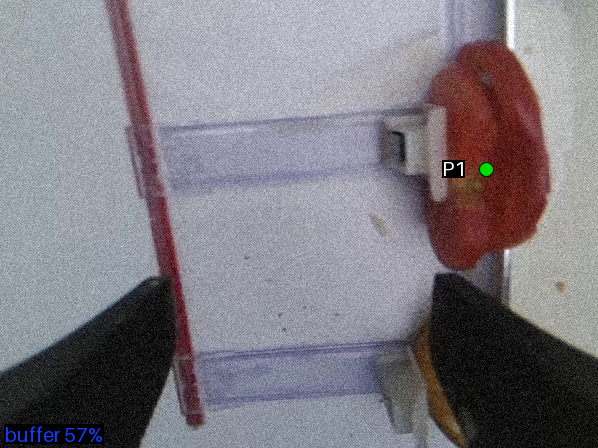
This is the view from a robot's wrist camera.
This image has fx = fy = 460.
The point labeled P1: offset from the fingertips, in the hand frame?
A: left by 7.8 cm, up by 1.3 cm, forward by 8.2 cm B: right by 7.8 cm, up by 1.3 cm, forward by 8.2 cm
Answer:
B
